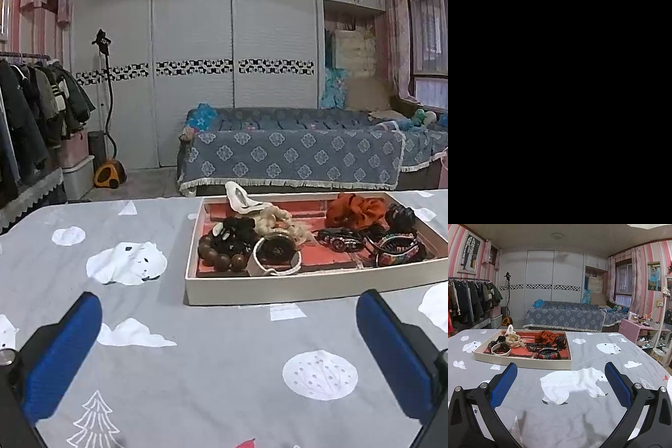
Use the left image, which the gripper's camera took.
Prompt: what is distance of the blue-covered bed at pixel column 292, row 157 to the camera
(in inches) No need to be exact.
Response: 65 in.

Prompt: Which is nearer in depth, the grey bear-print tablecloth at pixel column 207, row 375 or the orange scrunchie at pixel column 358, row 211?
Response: The grey bear-print tablecloth.

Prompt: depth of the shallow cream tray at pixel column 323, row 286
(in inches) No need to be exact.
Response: 12 in.

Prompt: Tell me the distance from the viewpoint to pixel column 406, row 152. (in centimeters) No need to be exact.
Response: 168 cm.

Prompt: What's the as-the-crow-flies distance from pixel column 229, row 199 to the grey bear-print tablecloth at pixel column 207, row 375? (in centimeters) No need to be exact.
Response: 32 cm.

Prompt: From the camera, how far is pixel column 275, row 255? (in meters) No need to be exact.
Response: 0.38 m.

